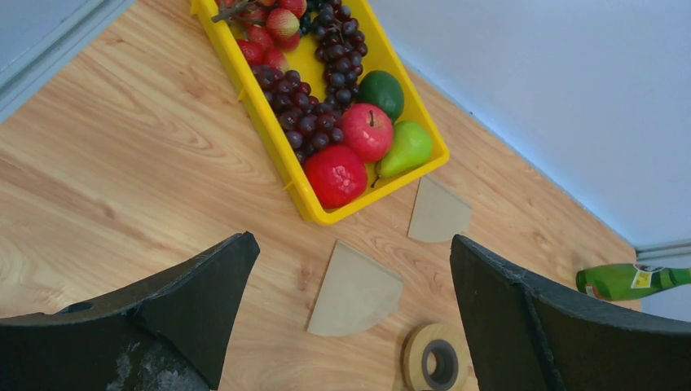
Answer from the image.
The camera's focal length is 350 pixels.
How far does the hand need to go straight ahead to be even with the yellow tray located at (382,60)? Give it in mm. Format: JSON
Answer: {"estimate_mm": 412}
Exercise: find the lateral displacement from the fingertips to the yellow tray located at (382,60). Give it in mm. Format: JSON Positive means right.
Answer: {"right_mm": 46}
